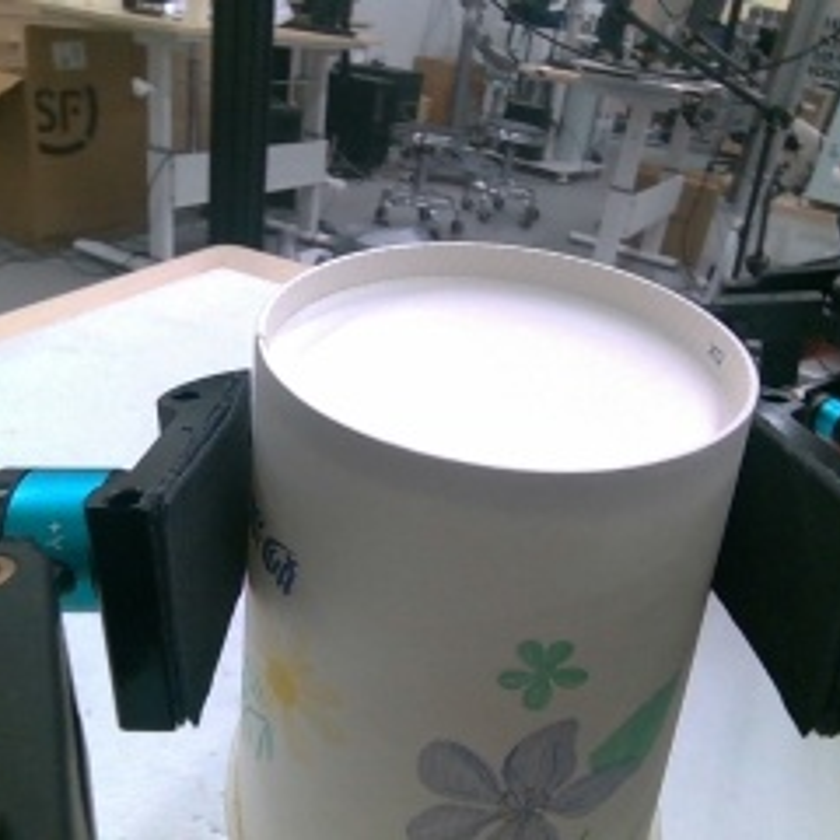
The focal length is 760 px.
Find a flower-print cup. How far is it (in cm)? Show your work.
Position in the image: (502, 397)
Endpoints: (252, 534), (713, 563)
Size in the image = √((713 − 252)² + (563 − 534)²) = 462 px
Physical size ≈ 5.4 cm
Depth = focal length × physical size / size in the image = 760 × 5.4 / 462 = 8.9 cm
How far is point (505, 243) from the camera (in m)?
3.330
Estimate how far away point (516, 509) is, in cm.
7.4
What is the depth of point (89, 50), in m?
2.327
